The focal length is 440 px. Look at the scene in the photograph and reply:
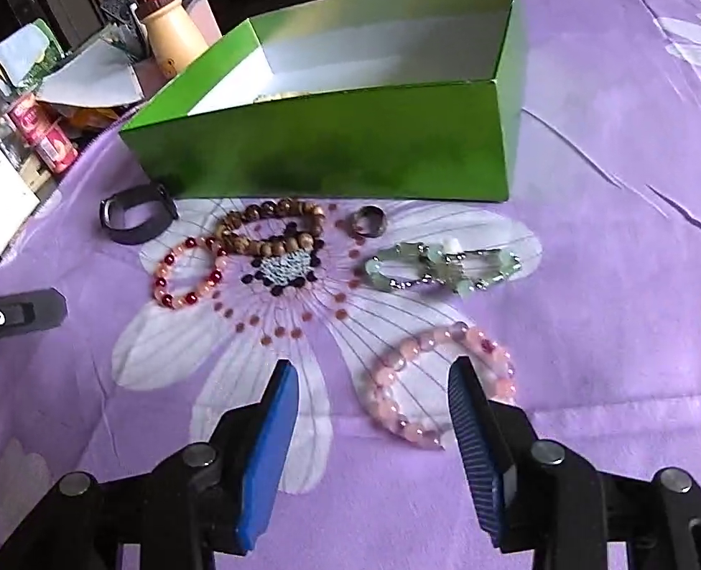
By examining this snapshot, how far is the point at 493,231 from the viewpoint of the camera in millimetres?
216

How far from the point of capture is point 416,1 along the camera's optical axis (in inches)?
12.73

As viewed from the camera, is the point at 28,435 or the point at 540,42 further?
the point at 540,42

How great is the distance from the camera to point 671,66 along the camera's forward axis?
0.849 ft

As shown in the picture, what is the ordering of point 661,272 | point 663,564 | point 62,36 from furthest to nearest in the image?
1. point 62,36
2. point 661,272
3. point 663,564

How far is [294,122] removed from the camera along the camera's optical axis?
22.8 cm

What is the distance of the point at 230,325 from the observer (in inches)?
9.22

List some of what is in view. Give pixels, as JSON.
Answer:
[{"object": "pink bracelet", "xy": [441, 377]}]

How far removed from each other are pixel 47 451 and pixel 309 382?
18.2 centimetres

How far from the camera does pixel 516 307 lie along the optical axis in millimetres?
186

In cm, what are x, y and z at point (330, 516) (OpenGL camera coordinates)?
(-0.9, -9.0, -15.5)

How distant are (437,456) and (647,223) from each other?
0.508ft

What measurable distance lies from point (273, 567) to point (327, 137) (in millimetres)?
209

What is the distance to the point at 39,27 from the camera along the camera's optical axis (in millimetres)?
560

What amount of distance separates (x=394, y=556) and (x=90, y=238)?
1.168ft

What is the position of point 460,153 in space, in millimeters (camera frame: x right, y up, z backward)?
(55, 65, -209)

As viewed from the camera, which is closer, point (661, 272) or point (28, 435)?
point (661, 272)

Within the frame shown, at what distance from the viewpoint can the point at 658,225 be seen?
184 millimetres
